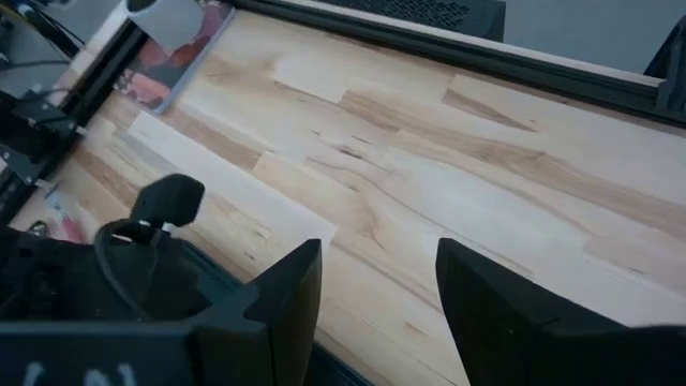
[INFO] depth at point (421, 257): 34 cm.
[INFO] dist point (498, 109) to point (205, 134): 39 cm.
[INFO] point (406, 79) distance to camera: 42 cm.
